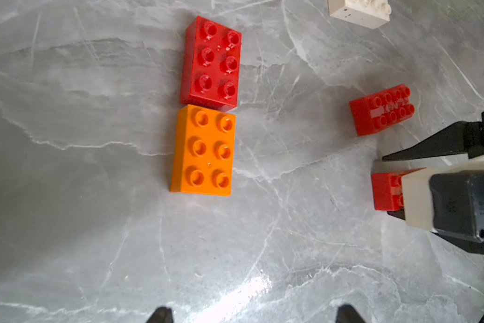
If the picture loses rows of pixels from its bottom, does the tipped red brick at (382, 110) outlast the white brick at (357, 0)?
a: yes b: no
b
If this photo were printed on thin paper, held up to a light and viewed from the back, on which side would the tipped red brick at (382, 110) be: left or right?
a: left b: right
a
